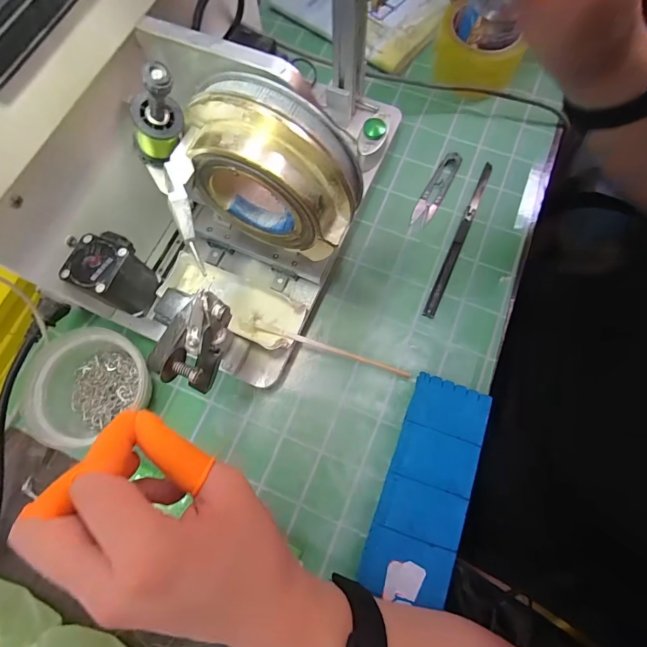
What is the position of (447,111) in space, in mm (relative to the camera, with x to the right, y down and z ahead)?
(146, -249, 427)

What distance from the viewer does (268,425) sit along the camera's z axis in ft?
1.123

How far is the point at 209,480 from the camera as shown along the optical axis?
200 millimetres

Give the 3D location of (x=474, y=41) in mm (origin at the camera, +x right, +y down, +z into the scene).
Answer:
(163, -303, 391)

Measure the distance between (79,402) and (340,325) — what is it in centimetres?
25.1

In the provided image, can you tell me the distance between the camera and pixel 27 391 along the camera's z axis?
12.20 inches

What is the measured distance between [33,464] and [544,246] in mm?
802

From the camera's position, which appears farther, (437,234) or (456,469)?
(437,234)

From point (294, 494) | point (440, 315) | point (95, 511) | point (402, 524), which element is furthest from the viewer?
point (440, 315)

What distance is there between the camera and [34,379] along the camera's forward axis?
311 millimetres

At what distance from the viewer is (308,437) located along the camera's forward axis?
0.336 m

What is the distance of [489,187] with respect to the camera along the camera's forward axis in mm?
399

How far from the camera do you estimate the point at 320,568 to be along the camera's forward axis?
296mm

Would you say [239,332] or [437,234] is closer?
[239,332]

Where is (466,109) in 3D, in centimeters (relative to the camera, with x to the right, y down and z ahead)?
(16.9, -25.1, 42.6)

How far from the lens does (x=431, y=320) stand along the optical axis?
36.3 cm

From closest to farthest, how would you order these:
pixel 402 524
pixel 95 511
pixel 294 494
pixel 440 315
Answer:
pixel 95 511, pixel 402 524, pixel 294 494, pixel 440 315

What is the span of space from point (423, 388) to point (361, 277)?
0.424ft

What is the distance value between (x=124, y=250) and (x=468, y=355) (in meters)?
0.312

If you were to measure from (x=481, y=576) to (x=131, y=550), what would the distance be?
0.322 meters

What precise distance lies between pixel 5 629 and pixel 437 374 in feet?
1.254

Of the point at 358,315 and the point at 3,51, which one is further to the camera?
the point at 358,315

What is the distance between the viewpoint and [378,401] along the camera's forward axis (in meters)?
0.342
